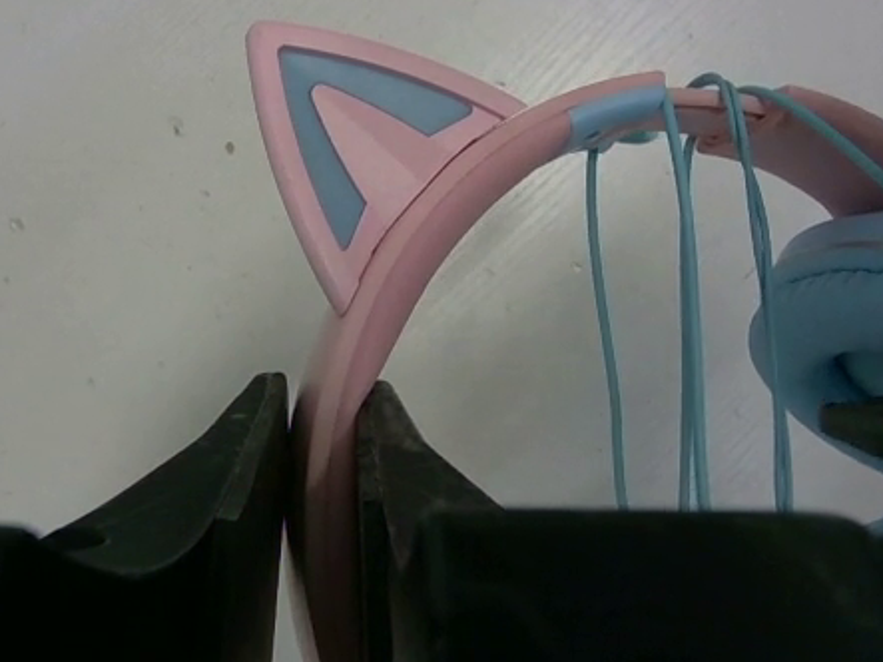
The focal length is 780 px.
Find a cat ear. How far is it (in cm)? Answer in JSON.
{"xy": [361, 118], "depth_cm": 13.6}
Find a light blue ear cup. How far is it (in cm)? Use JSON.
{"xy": [880, 312], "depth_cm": 16.0}
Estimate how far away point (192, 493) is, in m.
0.09
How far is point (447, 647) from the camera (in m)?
0.03
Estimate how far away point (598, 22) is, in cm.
36.5
